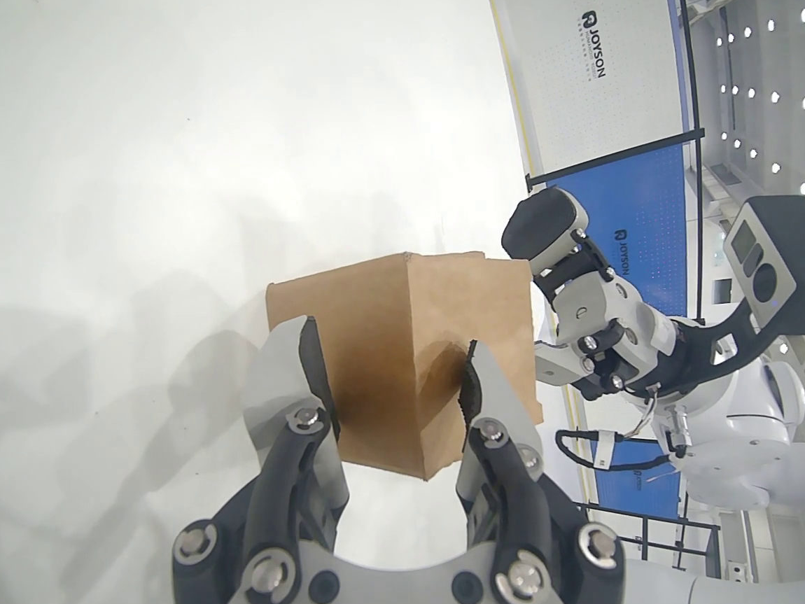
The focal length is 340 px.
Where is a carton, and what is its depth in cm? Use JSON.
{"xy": [432, 325], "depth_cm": 11.9}
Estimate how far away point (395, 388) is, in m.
0.119
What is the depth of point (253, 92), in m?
0.153
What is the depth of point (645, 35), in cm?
183.8
